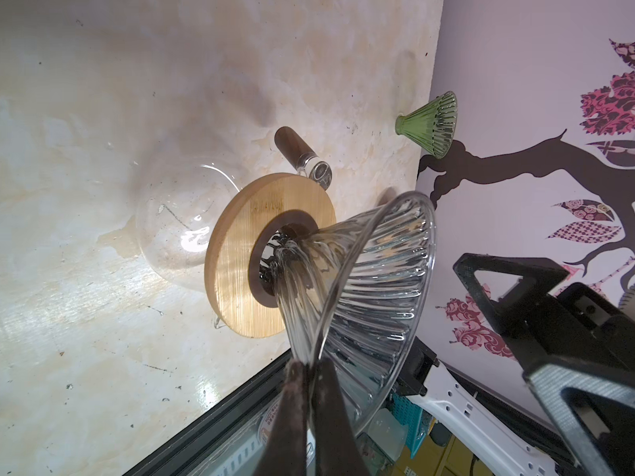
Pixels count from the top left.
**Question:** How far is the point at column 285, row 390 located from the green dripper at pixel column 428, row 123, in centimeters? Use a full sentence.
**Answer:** The segment joining the point at column 285, row 390 and the green dripper at pixel column 428, row 123 has a length of 44.2 centimetres.

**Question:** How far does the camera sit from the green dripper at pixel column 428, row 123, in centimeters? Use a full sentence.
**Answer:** From the viewpoint of this photo, the green dripper at pixel column 428, row 123 is 42.2 centimetres away.

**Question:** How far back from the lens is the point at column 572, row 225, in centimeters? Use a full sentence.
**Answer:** The estimated depth of the point at column 572, row 225 from the camera is 50.6 centimetres.

